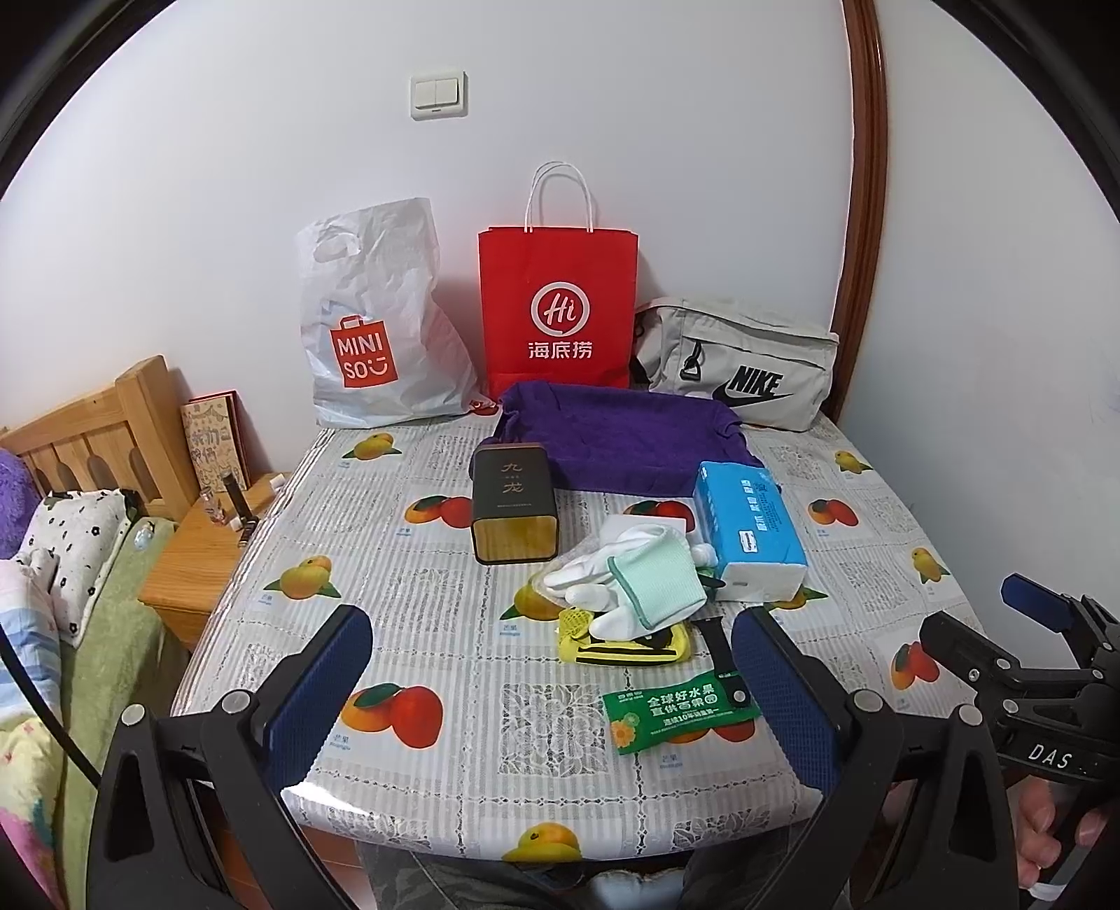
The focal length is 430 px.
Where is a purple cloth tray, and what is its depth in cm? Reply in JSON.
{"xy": [608, 440], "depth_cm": 59.7}
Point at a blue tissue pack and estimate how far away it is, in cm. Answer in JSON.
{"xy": [744, 519], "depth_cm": 38.9}
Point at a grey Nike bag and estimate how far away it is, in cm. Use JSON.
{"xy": [768, 367], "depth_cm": 60.6}
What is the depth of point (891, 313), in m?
0.60
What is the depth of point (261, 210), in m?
0.51
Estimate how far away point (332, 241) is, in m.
0.42
